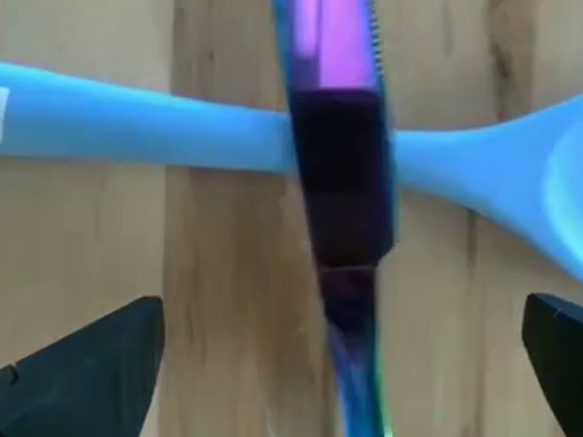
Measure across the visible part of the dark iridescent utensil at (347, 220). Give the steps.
Physical size ≈ 1.7 cm
Endpoints: (310, 226), (393, 213)
Apparent size = √((393 − 310)² + (226 − 213)²) = 84 px
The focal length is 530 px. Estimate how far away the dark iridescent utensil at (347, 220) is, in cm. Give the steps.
Depth = focal length × physical size / apparent size = 530 × 1.7 / 84 = 10.7 cm
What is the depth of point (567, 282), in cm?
13.0
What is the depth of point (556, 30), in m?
0.13
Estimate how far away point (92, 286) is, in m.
0.13
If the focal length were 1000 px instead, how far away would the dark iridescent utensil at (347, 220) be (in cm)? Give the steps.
Depth = focal length × physical size / apparent size = 1000 × 1.7 / 84 = 20.2 cm
